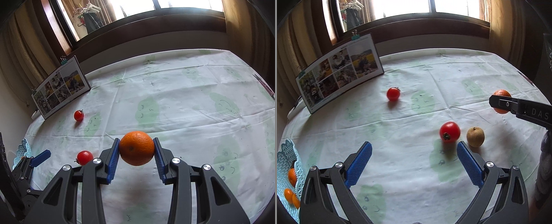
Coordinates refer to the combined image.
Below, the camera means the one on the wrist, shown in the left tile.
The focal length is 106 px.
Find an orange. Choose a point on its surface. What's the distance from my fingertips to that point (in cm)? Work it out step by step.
Where the fingertips would meet: at (137, 142), depth ≈ 12.9 cm
Orange: at (136, 147), depth ≈ 9.6 cm
Forward = object depth - fingertip depth = 9.6 - 12.9 = -3.3 cm
Right of the fingertips ≈ -0.1 cm
Down from the fingertips ≈ -0.4 cm
Straight-line distance = sqrt(forward^2 + right^2 + down^2) = sqrt((-3.3)^2 + (-0.1)^2 + (-0.4)^2) = 3.3 cm
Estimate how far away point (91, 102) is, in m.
0.286
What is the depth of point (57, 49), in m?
0.540
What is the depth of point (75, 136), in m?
0.215
